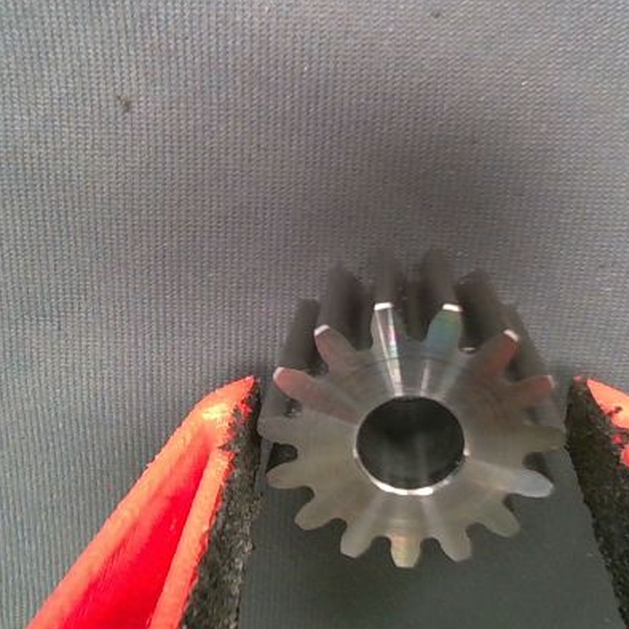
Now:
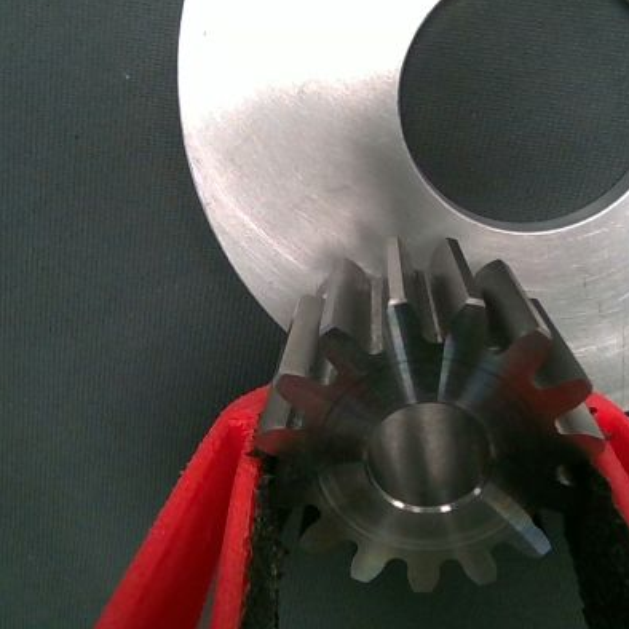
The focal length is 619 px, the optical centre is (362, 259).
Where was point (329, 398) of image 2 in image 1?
moved
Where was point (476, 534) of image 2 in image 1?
on the gripper
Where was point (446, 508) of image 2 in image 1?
moved
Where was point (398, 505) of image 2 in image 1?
moved
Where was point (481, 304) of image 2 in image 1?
on the gripper
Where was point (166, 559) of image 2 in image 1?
on the gripper
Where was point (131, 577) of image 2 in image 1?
on the gripper
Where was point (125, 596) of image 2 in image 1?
on the gripper
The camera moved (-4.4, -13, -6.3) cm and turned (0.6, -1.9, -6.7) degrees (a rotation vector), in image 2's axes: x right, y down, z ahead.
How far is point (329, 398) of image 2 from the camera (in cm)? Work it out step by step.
In image 1: it moved, so can't triangulate
Depth by eye ≈ 7.4 cm
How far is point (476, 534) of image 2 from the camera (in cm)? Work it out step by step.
In image 1: it moves with the camera, so can't triangulate
Depth by eye ≈ 7.9 cm
